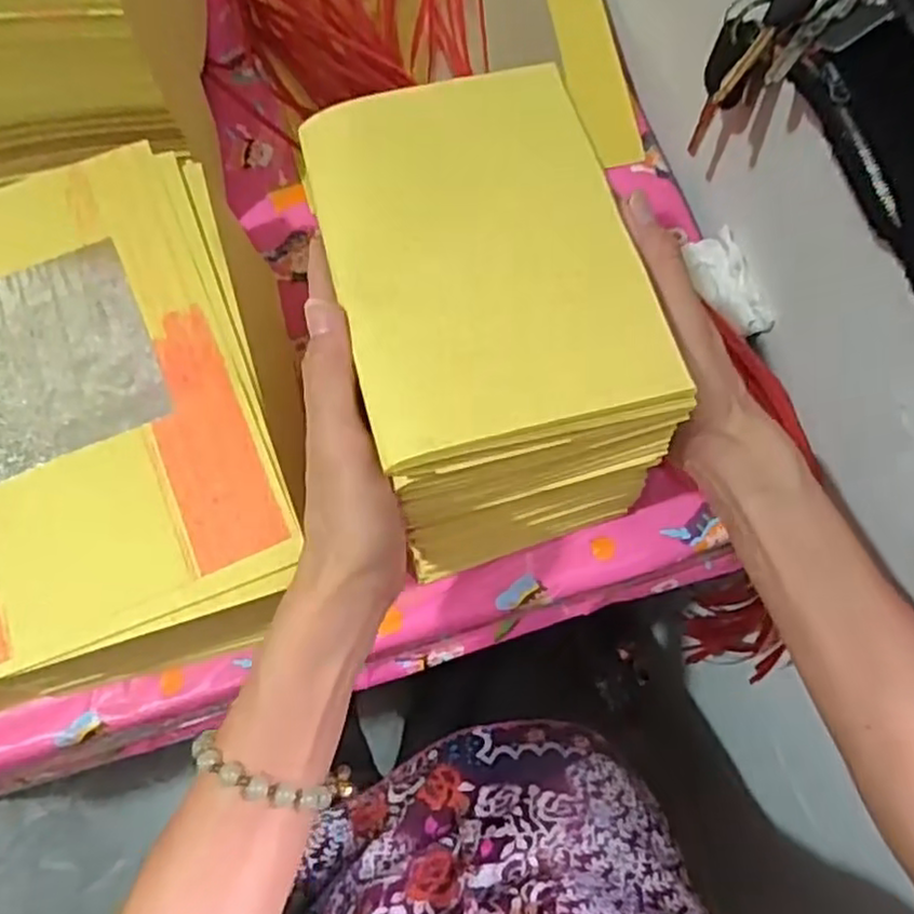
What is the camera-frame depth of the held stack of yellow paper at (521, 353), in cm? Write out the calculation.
Edge pixels: (426, 85), (569, 532)
Physical span across the line of sight ≈ 22.6 cm
Span in the image = sqrt((569 - 426)^2 + (532 - 85)^2) = 469 px
Focal length ≈ 740 px
Distance = focal length * physical span / span in the image = 740 * 22.6 / 469 = 35.7 cm
